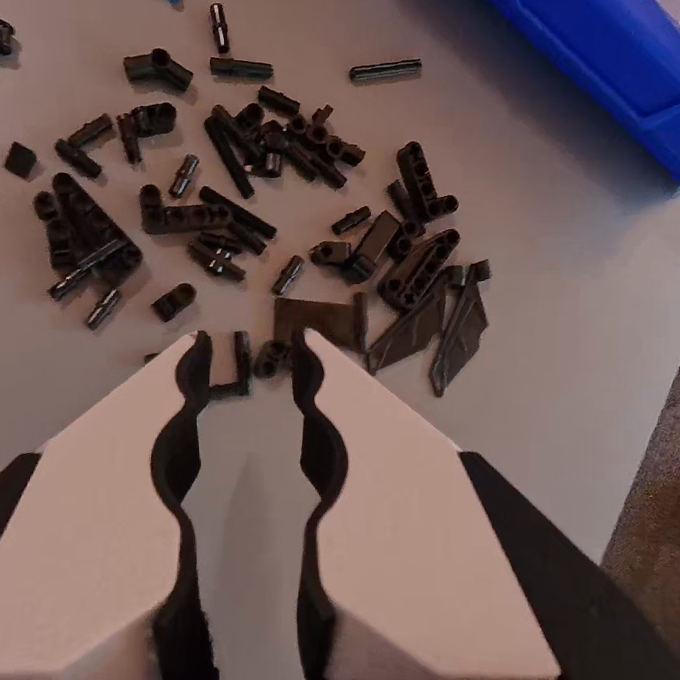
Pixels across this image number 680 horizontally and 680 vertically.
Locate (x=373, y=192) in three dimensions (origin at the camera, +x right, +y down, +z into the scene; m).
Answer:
(0.010, -0.056, 0.248)

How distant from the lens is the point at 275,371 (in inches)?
8.46

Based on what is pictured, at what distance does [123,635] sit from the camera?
0.198 ft

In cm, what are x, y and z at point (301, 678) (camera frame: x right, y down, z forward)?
(-1.5, 12.8, 21.0)

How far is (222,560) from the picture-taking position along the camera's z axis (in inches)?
8.04

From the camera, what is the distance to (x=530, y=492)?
26.2 cm

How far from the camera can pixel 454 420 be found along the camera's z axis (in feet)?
0.82

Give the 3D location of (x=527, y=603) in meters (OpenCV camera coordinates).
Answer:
(0.022, 0.032, 0.072)

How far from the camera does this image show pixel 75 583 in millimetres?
66

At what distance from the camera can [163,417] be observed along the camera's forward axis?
3.78 inches

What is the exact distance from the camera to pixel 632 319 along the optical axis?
0.970 ft

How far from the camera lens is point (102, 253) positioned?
0.19 m
